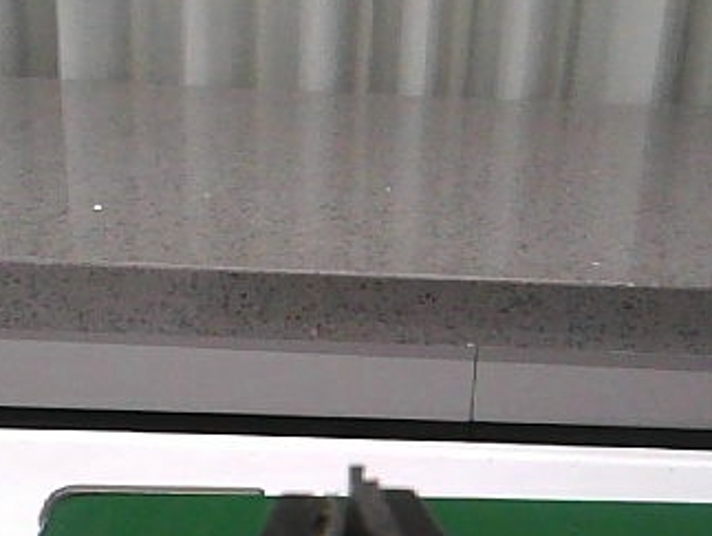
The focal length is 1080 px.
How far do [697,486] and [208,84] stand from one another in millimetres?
702

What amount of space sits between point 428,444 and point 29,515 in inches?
8.42

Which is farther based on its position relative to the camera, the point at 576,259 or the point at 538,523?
the point at 576,259

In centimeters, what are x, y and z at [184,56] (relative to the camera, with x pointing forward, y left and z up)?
(109.0, 17.2, 21.1)

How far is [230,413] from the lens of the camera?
600 millimetres

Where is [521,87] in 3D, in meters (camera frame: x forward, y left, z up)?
(1.105, -0.167, 0.182)

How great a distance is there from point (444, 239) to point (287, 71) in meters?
0.516

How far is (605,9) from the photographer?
1.100m

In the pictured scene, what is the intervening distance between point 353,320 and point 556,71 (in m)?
0.630

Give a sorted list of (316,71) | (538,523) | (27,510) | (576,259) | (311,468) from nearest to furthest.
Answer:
1. (538,523)
2. (27,510)
3. (311,468)
4. (576,259)
5. (316,71)

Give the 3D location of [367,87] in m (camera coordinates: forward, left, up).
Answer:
(1.113, -0.011, 0.184)

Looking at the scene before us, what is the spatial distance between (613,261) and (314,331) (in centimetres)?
17.1

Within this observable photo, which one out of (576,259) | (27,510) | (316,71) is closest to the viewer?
(27,510)

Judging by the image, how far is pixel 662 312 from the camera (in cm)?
57.3

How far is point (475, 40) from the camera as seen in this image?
1.103 m

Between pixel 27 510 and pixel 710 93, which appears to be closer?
pixel 27 510

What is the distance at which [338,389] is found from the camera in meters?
0.595

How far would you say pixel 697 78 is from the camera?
1.139 metres

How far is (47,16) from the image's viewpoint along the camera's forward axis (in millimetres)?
1095

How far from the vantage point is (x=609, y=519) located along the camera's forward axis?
38.9 centimetres

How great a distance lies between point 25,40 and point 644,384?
763 mm

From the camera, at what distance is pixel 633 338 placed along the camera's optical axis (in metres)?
0.580
